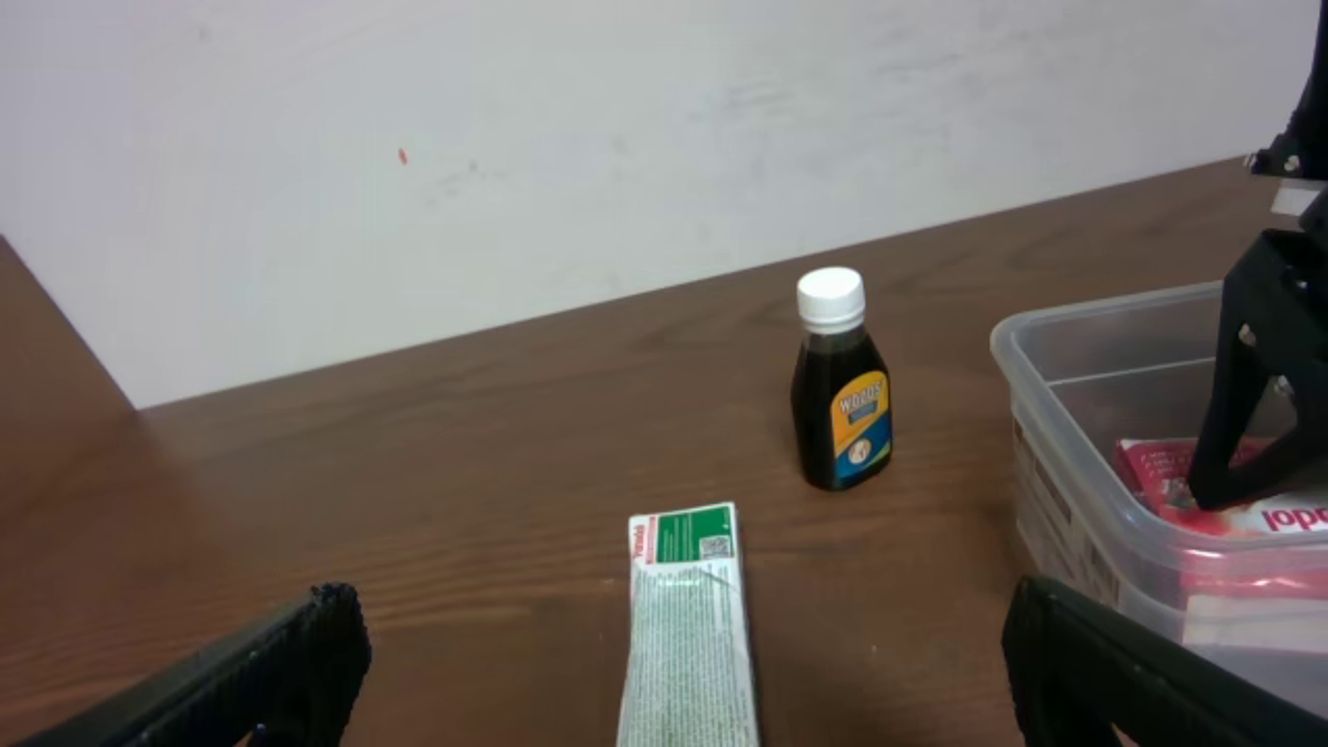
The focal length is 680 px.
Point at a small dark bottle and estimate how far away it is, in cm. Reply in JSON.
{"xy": [841, 374], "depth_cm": 31.5}
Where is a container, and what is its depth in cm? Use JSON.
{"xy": [1104, 362], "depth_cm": 27.4}
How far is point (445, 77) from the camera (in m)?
0.525
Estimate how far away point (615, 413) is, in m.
0.462
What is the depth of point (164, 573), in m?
0.420
